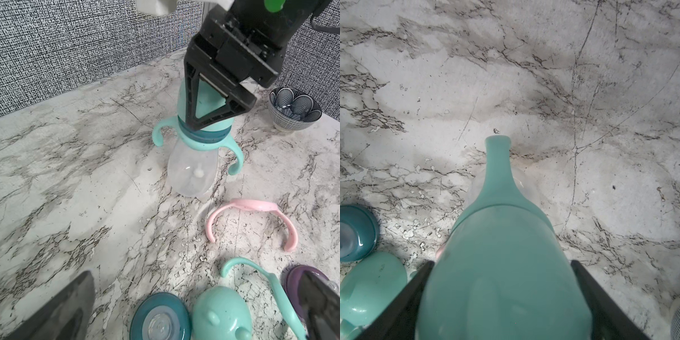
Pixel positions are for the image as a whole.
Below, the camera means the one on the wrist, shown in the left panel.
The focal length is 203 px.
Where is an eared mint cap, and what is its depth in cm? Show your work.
Location: (222, 317)
Endpoints: (191, 314), (250, 314)
Size in pixels = 250 - 191 = 59 px
True size ~ 6.1 cm
Distance from the camera = focal length * true size / size in pixels = 203 * 6.1 / 59 = 21.0 cm
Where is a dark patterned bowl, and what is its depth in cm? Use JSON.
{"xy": [294, 108], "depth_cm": 47.4}
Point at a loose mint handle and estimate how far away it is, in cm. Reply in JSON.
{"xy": [272, 282], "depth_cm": 24.1}
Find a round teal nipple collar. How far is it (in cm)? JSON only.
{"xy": [160, 321], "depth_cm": 21.1}
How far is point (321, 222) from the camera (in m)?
0.337
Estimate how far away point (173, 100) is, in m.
0.472
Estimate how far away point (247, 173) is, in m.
0.376
